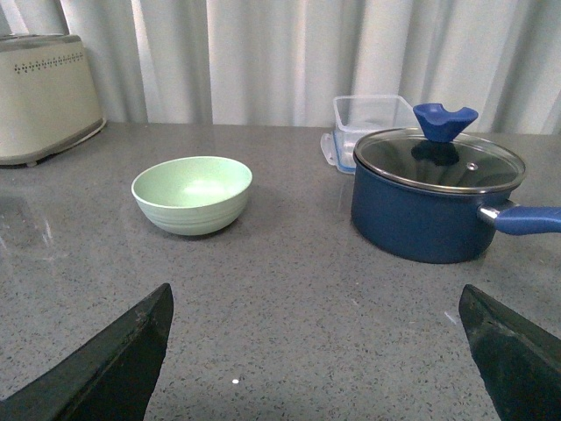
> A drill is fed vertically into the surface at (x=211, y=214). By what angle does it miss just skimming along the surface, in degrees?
12
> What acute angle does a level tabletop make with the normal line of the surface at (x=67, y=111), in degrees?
0
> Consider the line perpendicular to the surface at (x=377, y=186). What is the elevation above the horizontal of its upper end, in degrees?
7
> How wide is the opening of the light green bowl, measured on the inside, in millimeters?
128
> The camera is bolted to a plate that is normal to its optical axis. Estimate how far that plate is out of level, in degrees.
60
